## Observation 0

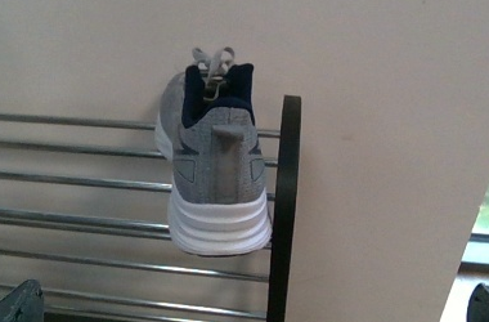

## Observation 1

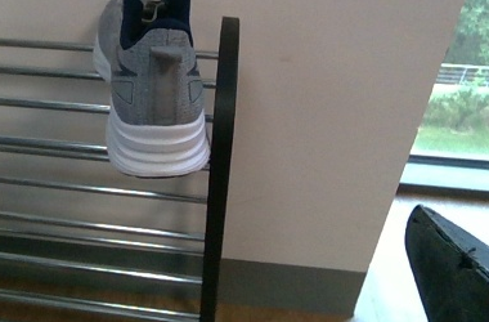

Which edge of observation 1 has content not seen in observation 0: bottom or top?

Bottom.

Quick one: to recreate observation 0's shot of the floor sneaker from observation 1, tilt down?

No.

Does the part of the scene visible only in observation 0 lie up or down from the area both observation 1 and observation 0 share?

Up.

